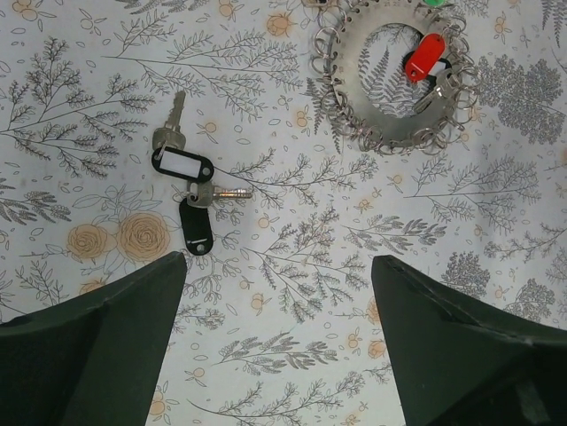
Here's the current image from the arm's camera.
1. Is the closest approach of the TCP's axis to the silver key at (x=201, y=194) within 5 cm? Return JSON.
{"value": false}
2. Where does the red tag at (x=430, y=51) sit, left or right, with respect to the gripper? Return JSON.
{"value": "right"}
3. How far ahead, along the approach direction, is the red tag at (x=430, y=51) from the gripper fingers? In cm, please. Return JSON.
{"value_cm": 24}
